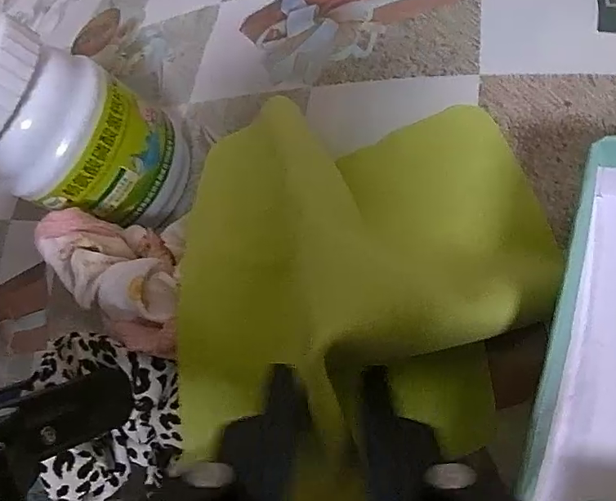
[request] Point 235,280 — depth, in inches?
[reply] 5.4 in.
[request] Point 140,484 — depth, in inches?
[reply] 5.8 in.
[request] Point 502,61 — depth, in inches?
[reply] 6.1 in.
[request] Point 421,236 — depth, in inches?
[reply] 5.7 in.
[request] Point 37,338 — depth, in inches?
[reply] 9.0 in.
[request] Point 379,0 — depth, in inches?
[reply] 7.4 in.
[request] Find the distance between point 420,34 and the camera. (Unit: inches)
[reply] 6.8 in.
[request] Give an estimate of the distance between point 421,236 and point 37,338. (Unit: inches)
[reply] 7.7 in.
